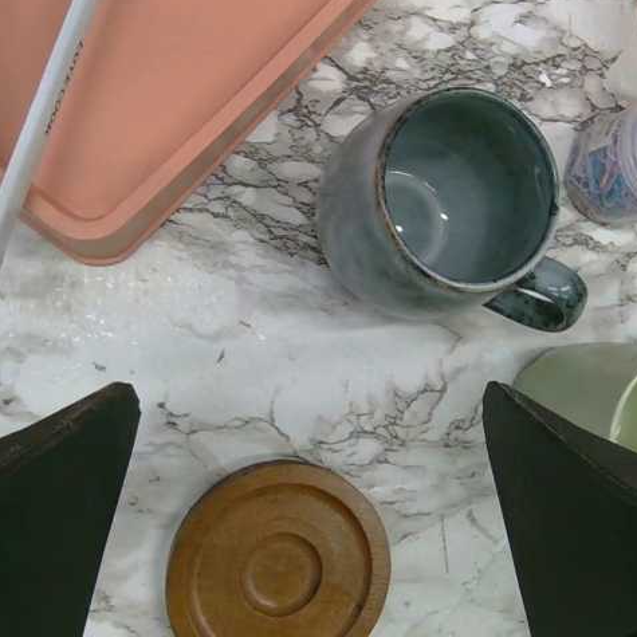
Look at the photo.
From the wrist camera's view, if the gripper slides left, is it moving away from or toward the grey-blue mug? away from
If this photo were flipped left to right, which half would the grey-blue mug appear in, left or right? left
